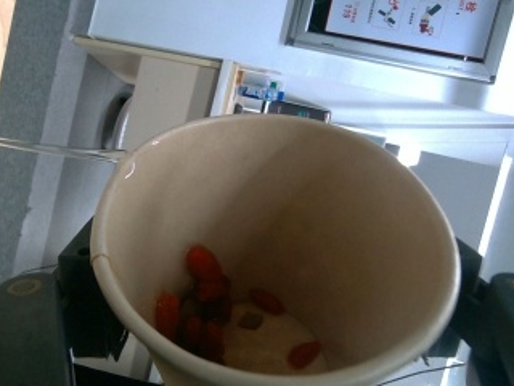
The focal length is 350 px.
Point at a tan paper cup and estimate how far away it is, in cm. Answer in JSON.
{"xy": [272, 188], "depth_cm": 12.2}
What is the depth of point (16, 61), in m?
1.24
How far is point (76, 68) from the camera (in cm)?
158.9
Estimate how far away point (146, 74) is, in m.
1.48
